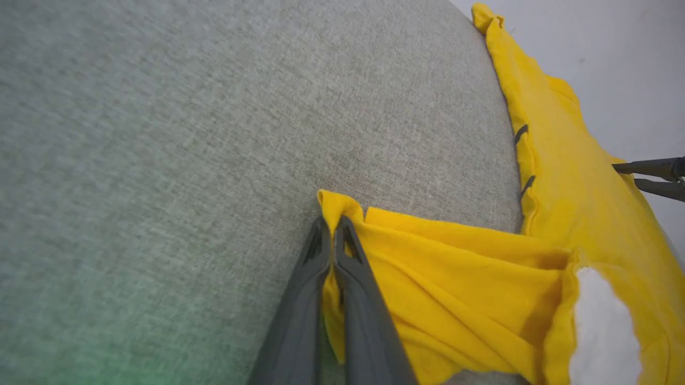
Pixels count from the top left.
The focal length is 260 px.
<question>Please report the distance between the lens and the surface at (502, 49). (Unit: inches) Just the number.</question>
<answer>7.9</answer>
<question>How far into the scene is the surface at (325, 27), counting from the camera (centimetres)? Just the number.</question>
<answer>12.2</answer>
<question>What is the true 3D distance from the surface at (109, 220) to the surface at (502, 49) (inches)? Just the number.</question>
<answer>10.2</answer>
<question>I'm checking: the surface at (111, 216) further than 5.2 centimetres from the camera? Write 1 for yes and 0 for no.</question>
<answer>1</answer>
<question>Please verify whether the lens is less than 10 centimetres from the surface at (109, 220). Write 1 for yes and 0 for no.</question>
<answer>1</answer>
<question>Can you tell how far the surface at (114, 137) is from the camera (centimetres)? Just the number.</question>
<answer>7.4</answer>
